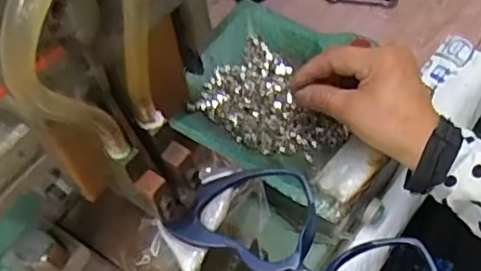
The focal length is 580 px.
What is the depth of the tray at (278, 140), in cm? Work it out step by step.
Edge pixels: (203, 57), (392, 170)
Physical size: about 18.0 cm
Apparent size = sqrt((392 - 203)^2 + (170 - 57)^2) = 220 px
Distance = focal length * physical size / apparent size = 580 * 18.0 / 220 = 47.5 cm
